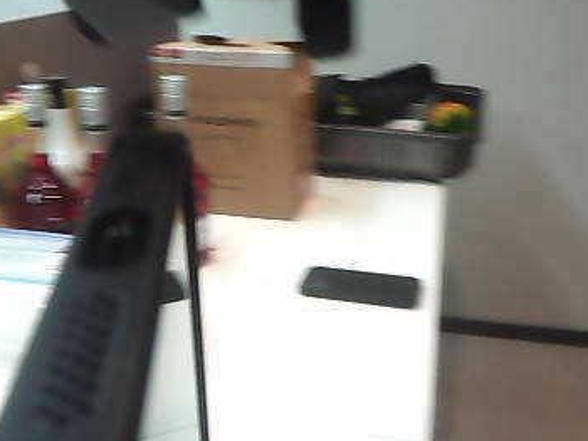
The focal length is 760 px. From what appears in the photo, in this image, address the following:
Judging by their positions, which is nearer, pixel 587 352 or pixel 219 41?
pixel 219 41

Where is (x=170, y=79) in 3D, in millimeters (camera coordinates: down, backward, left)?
(-199, -1055, 173)

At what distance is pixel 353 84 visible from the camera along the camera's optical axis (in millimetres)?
1667

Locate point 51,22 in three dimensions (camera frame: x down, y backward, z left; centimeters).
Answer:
(-34.7, -129.8, 42.4)

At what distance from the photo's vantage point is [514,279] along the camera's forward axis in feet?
7.53

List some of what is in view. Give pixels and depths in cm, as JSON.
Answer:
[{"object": "black phone", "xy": [360, 287], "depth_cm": 104.5}]

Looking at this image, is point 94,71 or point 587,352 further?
point 587,352

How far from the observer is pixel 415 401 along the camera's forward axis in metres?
0.81

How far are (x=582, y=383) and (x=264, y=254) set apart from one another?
1.34 meters

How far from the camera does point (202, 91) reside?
1263 millimetres

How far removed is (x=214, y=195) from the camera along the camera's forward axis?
1331mm

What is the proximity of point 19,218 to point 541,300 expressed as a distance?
5.537 ft

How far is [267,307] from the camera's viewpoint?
3.309 ft

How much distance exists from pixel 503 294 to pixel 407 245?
1.22m

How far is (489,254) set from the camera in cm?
228.4

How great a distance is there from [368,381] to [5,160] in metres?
0.59

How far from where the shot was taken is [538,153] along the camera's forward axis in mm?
2148

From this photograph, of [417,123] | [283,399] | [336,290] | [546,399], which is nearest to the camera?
[283,399]
